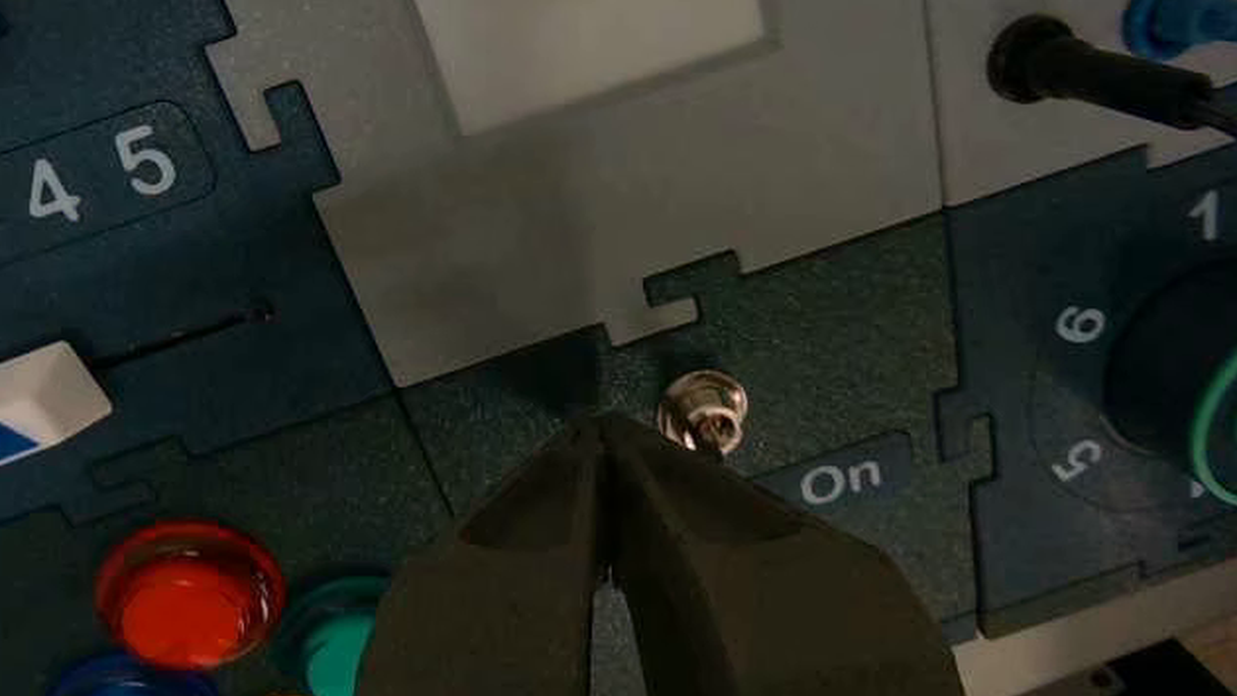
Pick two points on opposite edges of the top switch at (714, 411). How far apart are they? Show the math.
True size ≈ 1.5 cm
Edges: (662, 399), (744, 419)
Size in pixels = √((744 − 662)² + (419 − 399)²) = 84 px
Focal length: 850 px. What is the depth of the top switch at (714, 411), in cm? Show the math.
Depth = focal length × true size ÷ size in pixels = 850 × 1.5 ÷ 84 = 15.2 cm
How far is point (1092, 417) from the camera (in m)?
0.169
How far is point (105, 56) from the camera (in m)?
0.118
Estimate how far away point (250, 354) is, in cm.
13.9
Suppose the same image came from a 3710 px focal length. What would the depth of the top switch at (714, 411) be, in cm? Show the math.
Depth = focal length × true size ÷ size in pixels = 3710 × 1.5 ÷ 84 = 66.2 cm
